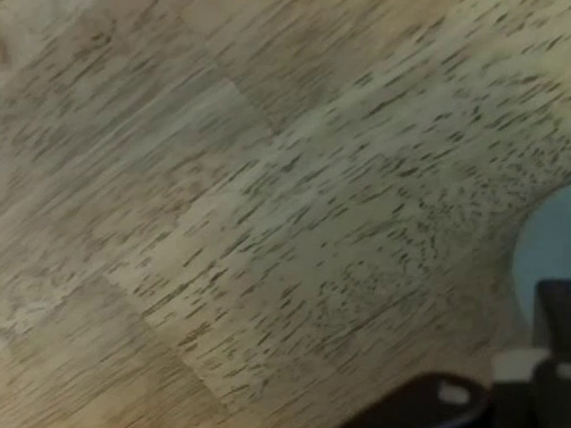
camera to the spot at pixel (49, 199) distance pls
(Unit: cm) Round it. It's roughly 31 cm from the lens.
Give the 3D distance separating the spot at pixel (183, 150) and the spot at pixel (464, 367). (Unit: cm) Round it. About 12 cm apart.
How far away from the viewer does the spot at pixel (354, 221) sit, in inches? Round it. About 11 in.
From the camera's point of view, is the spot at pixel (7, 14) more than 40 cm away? No.
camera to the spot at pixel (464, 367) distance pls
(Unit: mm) That's 285 mm.
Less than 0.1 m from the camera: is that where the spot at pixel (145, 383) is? No.
